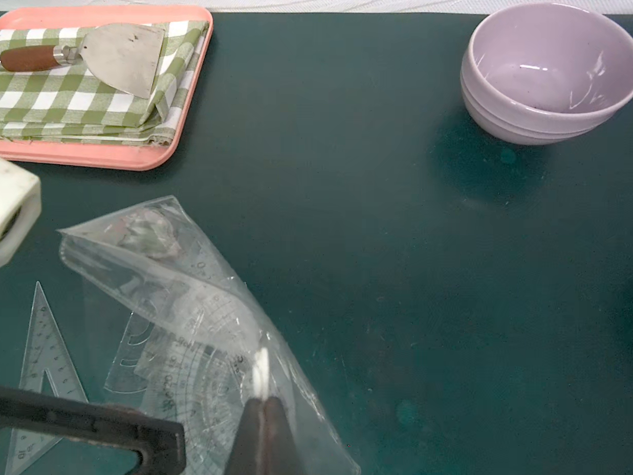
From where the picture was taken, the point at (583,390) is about 0.264 meters away.
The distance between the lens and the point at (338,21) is 0.409 meters.
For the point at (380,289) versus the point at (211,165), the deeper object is the point at (211,165).
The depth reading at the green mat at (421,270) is 0.292 meters.
